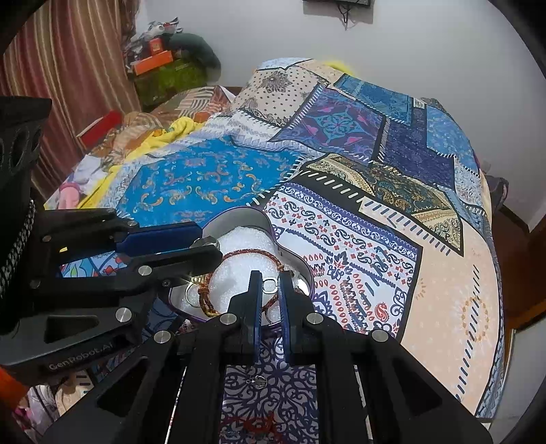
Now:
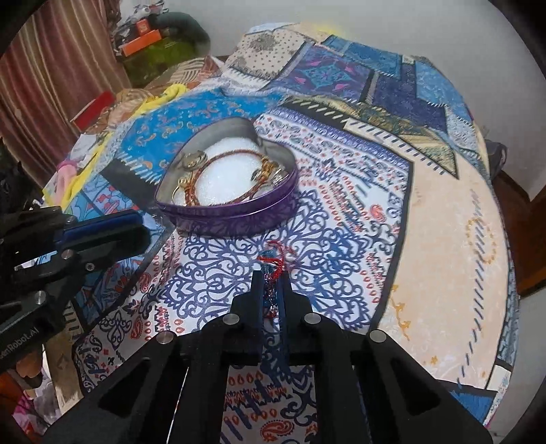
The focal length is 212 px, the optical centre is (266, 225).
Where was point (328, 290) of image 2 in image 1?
hidden
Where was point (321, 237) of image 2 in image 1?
hidden
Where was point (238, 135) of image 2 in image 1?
[252, 225]
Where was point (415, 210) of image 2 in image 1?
[417, 302]
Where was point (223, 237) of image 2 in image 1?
hidden
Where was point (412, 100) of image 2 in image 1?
[421, 151]
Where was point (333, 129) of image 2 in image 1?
[348, 213]
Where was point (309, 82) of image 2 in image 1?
[321, 132]
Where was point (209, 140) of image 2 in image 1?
[221, 229]
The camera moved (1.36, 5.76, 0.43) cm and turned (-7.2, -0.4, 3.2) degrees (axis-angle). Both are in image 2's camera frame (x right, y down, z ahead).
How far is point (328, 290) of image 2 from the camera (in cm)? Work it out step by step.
Match in image 1: hidden, so can't triangulate
Estimated depth: about 12.0 cm
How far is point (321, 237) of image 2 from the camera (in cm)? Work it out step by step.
Match in image 1: hidden, so can't triangulate
Estimated depth: about 14.0 cm
